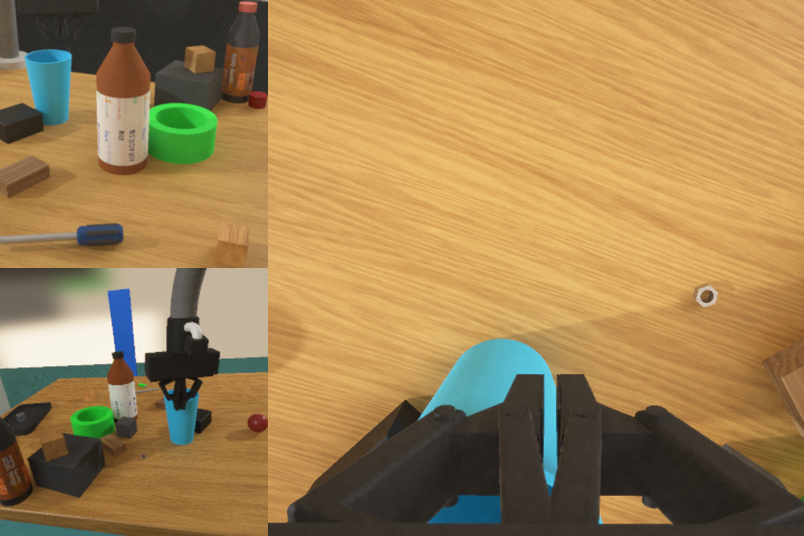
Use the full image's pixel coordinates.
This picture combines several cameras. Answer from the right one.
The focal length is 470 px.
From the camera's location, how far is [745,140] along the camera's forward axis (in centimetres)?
21.2

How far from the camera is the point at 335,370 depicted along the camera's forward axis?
233mm

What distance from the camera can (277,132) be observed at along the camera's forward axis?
0.687 ft

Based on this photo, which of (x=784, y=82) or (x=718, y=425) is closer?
(x=784, y=82)

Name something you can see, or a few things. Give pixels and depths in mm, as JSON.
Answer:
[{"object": "nut", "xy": [709, 298], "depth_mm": 226}]

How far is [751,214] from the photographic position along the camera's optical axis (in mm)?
219

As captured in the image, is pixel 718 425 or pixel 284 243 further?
pixel 718 425

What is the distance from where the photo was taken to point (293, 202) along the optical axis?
0.708 feet

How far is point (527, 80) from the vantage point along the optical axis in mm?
206

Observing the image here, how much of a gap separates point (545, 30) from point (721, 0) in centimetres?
7.6

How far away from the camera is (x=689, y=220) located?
0.720 ft

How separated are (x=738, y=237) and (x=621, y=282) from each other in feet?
0.19

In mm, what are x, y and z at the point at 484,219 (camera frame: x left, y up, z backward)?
(23, 22, -218)

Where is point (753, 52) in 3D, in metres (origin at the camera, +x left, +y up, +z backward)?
(-0.095, 0.094, -0.204)

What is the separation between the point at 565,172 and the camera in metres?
0.21

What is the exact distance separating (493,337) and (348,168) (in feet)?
0.33

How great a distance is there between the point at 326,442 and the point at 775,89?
0.892 feet
